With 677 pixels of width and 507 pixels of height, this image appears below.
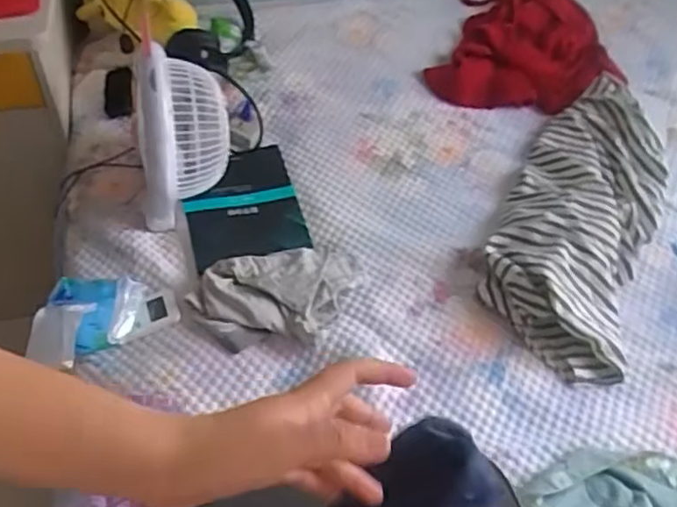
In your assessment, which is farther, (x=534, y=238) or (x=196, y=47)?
(x=196, y=47)

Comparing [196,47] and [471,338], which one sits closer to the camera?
[471,338]

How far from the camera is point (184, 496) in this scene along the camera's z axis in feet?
1.139

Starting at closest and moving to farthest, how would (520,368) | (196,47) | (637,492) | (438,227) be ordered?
(637,492), (520,368), (438,227), (196,47)

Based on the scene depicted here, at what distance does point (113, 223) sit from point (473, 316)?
60.5 cm

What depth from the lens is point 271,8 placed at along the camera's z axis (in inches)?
55.37

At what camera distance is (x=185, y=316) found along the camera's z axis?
0.989m

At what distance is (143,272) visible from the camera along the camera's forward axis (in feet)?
3.463

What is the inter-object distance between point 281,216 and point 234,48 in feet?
1.405

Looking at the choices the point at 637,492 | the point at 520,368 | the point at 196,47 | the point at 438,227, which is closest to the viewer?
the point at 637,492

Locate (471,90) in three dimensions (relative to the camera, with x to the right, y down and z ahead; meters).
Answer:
(0.263, -0.323, 1.336)

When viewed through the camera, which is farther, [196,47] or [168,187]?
[196,47]

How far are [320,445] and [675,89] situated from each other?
1.344m

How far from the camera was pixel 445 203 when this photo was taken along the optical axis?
1.186 m

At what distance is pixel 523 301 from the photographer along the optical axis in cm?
101.7

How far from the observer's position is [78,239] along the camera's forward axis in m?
1.117

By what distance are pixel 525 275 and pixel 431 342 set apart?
173 mm

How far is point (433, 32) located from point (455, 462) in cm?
111.1

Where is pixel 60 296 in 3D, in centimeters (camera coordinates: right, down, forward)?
(-41.7, 6.5, 99.4)

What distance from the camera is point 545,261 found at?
1.021 meters

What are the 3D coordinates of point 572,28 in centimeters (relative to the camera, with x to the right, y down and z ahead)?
(49.3, -47.5, 142.8)

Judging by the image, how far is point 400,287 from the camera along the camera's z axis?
106.5cm

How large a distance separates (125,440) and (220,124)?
0.764 metres
